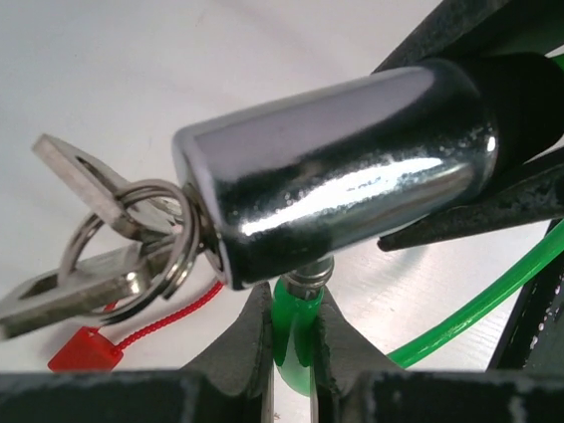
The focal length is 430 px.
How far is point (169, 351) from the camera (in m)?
0.300
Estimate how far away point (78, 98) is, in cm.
26.9
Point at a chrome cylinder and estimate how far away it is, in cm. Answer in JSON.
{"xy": [316, 169], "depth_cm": 5.1}
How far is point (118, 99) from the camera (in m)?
0.274
